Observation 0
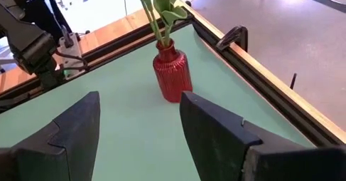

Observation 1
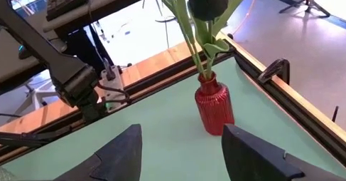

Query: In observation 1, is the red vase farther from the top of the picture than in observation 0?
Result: Yes
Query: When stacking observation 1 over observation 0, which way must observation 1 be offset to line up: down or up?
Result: Up
